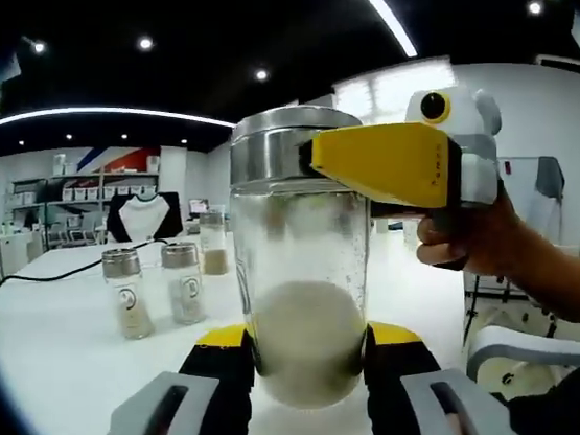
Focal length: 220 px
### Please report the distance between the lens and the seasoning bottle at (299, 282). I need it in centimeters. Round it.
Depth: 7 centimeters.

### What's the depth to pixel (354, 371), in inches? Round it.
Estimated at 3 inches.

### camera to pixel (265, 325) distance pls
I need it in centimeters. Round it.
8 centimeters from the camera.

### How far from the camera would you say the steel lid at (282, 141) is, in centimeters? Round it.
6 centimeters, roughly.

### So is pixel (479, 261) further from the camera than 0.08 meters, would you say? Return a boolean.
true

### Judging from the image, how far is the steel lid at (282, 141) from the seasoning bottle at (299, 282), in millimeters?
Roughly 44 millimeters in a straight line.

